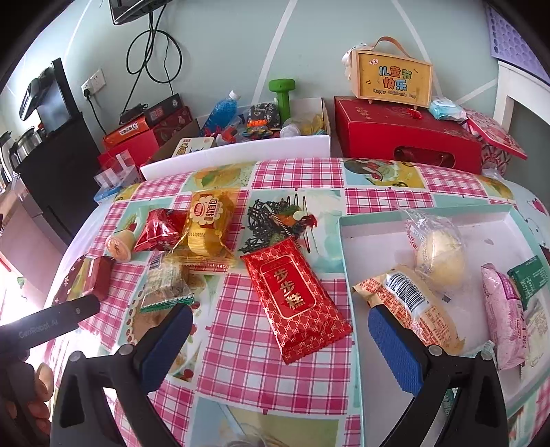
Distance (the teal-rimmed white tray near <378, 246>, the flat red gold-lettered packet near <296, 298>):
101 mm
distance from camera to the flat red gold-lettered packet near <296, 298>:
172 mm
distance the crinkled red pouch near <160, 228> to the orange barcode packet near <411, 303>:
247 mm
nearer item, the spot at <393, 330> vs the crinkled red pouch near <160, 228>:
the spot at <393, 330>
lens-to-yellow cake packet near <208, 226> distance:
201 mm
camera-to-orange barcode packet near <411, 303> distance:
117 mm
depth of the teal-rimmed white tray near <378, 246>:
199 mm
